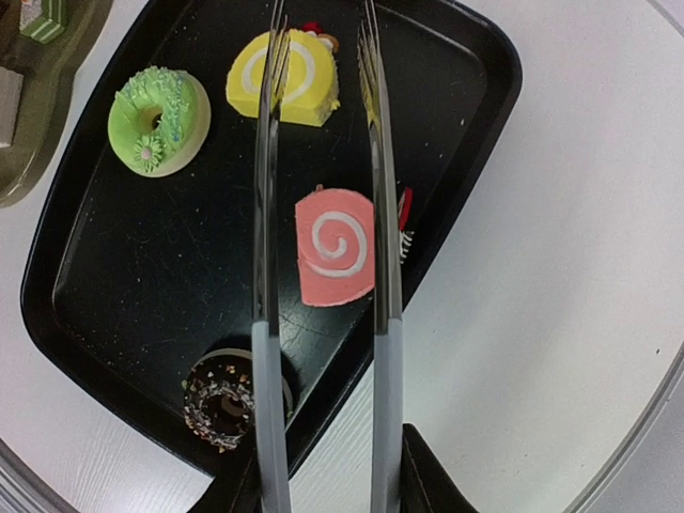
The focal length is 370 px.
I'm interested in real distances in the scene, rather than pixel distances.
Input: How far does the spot at pixel (522, 291) sit from the spot at pixel (263, 278)?
Output: 0.18 m
Input: So how far is the spot at pixel (122, 354) from the spot at pixel (239, 126)?
Output: 0.18 m
Input: Is the spot at pixel (263, 278) or the spot at pixel (239, 126) the nearer one?
Output: the spot at pixel (263, 278)
